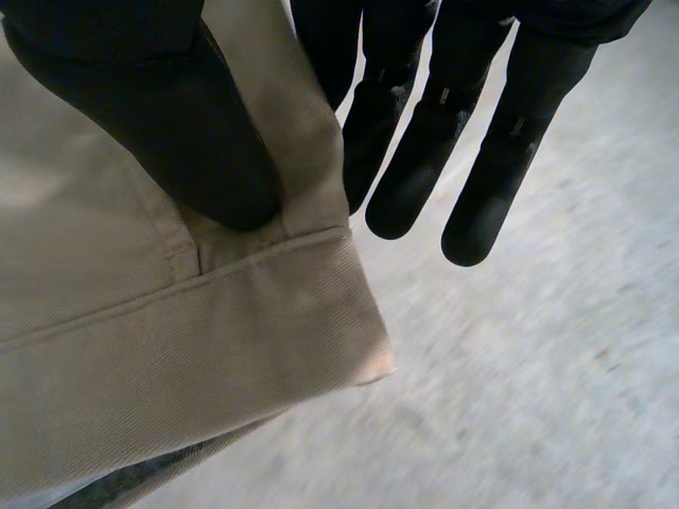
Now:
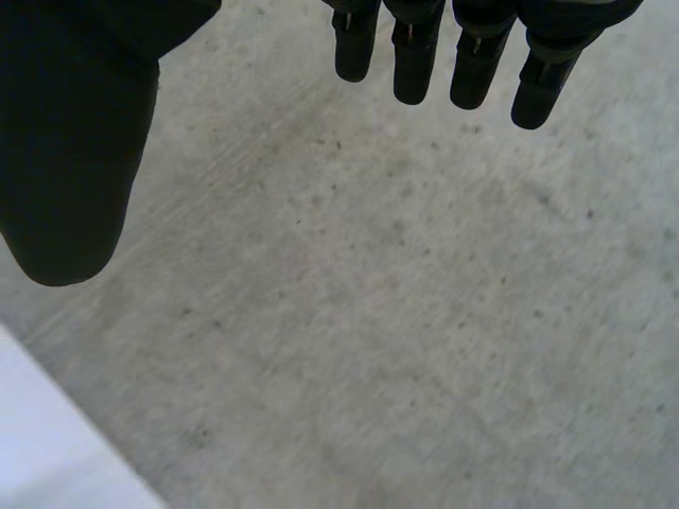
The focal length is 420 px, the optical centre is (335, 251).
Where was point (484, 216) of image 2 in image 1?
[358, 447]
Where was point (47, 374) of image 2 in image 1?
out of view
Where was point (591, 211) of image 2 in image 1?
[460, 432]
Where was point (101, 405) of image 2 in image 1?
out of view
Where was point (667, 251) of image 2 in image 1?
[534, 468]
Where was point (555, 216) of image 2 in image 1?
[426, 441]
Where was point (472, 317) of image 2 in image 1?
out of view
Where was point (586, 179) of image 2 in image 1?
[454, 400]
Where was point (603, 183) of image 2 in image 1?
[470, 403]
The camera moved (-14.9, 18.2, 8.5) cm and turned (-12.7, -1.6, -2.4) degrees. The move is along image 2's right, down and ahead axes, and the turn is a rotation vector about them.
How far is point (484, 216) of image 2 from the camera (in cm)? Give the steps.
Same point in image 1: (358, 447)
Lens distortion: small
Without the rotation = (358, 447) rotated by (12.7, 1.6, 2.4) degrees = (362, 344)
Parallax in y = 344 - 216 = 128 px
Pixels from centre = 344 - 251 = 93 px
Depth = (focal length · move down - pixels from centre · move ahead) / parallax = (420 · 18.2 - 93 · 8.5) / 128 = (7644 - 790.5) / 128 = 6853.5 / 128 = 53.5 cm
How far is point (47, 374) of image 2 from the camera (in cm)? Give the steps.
Same point in image 1: out of view, so can't triangulate
Depth by eye ≈ 45.3 cm
